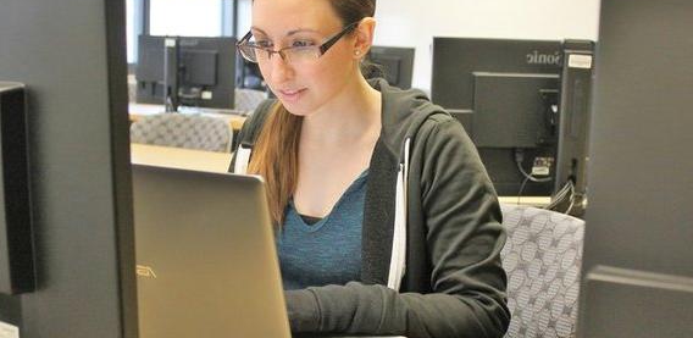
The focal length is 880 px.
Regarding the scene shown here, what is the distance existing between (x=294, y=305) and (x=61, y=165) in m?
0.41

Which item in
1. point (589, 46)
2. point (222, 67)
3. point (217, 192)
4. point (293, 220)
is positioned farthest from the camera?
point (222, 67)

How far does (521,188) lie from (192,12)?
18.1 feet

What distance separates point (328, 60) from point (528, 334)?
601 millimetres

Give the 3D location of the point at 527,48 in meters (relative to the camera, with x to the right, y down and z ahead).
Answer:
(0.56, -0.37, 2.73)

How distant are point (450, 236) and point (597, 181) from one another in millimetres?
755

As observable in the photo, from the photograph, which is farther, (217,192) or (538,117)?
(538,117)

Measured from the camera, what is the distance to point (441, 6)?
6619 mm

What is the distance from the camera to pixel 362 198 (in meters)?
1.35

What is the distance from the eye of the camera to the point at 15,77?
70 cm

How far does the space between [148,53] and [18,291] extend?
15.2 feet

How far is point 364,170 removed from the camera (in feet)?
4.54

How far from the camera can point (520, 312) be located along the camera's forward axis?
60.9 inches

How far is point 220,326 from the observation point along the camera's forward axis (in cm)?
84

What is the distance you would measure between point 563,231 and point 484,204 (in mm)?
307

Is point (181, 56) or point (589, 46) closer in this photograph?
point (589, 46)

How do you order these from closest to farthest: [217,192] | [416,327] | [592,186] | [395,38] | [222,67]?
1. [592,186]
2. [217,192]
3. [416,327]
4. [222,67]
5. [395,38]

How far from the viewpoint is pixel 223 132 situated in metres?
3.46

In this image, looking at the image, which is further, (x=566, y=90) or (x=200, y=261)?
(x=566, y=90)

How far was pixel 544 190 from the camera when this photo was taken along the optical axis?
110 inches

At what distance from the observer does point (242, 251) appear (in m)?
0.79

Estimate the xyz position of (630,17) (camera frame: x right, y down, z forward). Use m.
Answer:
(0.16, -0.08, 0.50)

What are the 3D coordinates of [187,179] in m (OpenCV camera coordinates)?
(-0.14, 0.01, 0.78)
